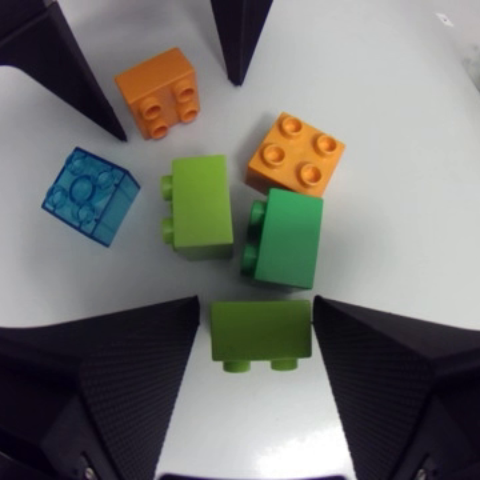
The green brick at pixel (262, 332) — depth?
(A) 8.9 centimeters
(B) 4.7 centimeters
A
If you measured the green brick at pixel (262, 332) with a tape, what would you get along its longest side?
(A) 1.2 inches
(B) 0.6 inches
A
